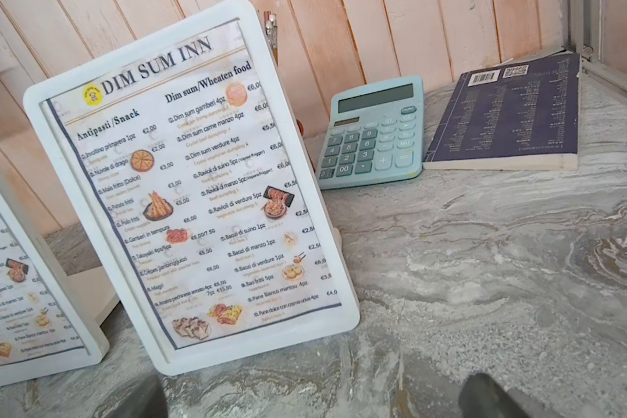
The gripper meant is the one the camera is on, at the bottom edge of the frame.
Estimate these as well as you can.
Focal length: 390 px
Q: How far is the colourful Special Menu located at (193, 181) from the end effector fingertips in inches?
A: about 8.2 inches
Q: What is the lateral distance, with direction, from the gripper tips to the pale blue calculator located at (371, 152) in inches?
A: 2.1 inches right
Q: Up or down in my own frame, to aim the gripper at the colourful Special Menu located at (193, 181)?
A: down
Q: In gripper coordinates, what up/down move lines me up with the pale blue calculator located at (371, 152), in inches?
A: 3.3 inches down
